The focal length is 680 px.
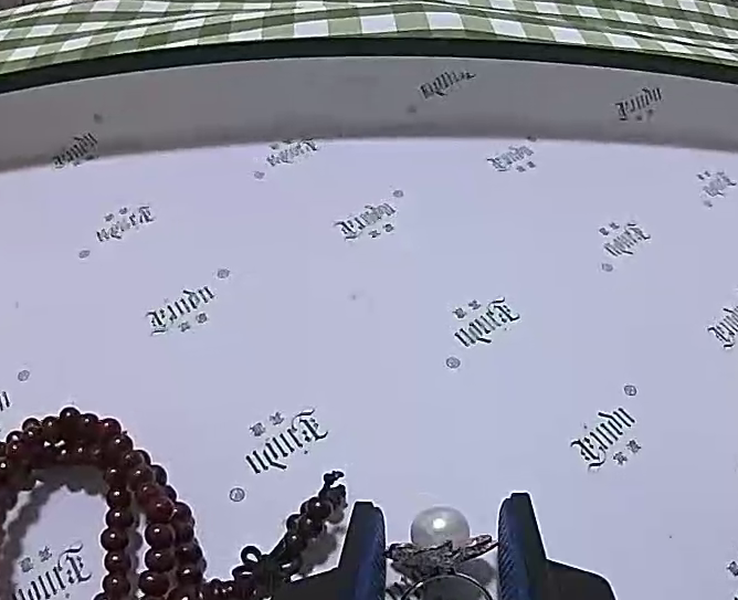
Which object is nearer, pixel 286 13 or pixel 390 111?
pixel 390 111

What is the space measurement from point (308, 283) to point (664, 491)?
10.2 centimetres

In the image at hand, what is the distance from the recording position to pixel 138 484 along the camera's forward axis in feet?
0.409

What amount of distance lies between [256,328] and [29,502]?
2.71 inches

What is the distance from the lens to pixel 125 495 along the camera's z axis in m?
0.125

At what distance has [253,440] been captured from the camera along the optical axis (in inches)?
5.66

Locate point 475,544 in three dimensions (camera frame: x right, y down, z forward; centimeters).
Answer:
(2.0, 4.8, 12.5)

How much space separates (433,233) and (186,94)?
0.309 ft

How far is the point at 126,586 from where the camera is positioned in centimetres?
11.4

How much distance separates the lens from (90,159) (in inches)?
8.48

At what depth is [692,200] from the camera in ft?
0.693

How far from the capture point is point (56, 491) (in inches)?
5.17

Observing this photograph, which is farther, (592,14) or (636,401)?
(592,14)

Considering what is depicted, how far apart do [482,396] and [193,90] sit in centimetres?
13.5

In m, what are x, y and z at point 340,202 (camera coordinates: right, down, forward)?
(-0.009, -0.029, 0.200)

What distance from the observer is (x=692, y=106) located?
22.7 cm

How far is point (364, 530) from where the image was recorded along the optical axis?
110 mm

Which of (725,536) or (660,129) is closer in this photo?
(725,536)

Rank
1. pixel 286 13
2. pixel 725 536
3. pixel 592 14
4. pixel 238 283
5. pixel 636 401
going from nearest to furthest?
pixel 725 536 < pixel 636 401 < pixel 238 283 < pixel 286 13 < pixel 592 14

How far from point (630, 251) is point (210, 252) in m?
0.121

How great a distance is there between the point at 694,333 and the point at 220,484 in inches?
5.02

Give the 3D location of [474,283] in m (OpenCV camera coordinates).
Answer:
(0.028, -0.004, 0.179)

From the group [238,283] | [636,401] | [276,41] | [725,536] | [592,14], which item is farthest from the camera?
[592,14]
